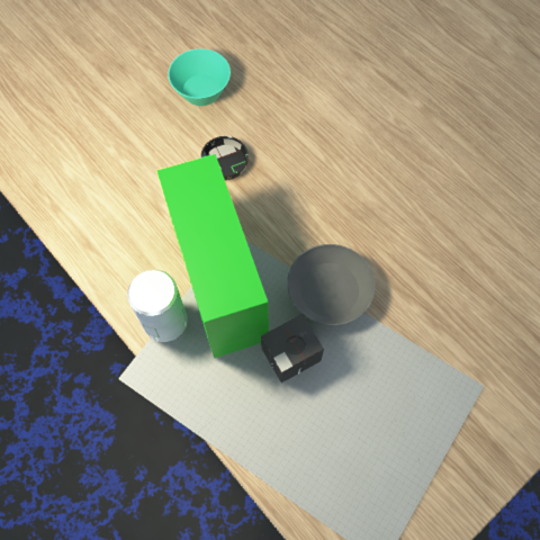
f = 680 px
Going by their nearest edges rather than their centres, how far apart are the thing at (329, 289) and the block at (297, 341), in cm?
0.9 centimetres
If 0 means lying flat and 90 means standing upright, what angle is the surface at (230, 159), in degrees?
0 degrees
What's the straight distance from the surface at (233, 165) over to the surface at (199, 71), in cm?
20.0 centimetres
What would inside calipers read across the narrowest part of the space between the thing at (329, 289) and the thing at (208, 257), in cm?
4.7 centimetres
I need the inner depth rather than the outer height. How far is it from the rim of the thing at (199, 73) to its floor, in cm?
4.2 centimetres
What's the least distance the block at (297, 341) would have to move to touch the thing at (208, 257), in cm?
0.5 centimetres
